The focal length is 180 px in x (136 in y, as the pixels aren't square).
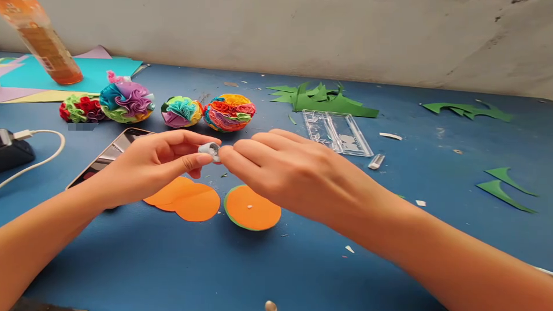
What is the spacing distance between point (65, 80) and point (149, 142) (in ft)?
1.324

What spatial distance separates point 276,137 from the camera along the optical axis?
0.144m

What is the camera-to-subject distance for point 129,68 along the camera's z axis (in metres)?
0.354

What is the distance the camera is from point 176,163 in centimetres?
13.7

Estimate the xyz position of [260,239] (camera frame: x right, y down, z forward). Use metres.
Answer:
(-0.019, 0.126, 0.223)

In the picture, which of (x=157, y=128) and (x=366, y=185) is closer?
(x=366, y=185)

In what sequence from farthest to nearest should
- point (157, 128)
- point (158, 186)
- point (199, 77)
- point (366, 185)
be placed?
1. point (199, 77)
2. point (157, 128)
3. point (366, 185)
4. point (158, 186)

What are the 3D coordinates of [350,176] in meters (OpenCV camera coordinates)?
(0.042, 0.017, 0.149)

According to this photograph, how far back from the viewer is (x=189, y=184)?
0.225 metres

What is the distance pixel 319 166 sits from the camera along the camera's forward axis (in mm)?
131

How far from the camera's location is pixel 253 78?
47.1 cm

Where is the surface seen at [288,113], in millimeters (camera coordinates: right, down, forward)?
(19, -106, 397)

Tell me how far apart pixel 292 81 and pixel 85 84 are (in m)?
0.497

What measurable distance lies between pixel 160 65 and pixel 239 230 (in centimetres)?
53.0

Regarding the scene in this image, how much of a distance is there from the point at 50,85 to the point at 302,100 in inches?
21.71

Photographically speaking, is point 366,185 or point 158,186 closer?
point 158,186

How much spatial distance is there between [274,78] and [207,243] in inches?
19.42

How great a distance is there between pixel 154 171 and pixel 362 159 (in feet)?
1.074

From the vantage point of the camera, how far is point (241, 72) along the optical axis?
1.566 feet

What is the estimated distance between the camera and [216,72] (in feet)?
1.467

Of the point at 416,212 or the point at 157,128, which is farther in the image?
the point at 157,128

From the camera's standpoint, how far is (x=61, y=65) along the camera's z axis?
21.8cm

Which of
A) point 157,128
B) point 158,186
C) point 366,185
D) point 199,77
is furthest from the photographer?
point 199,77
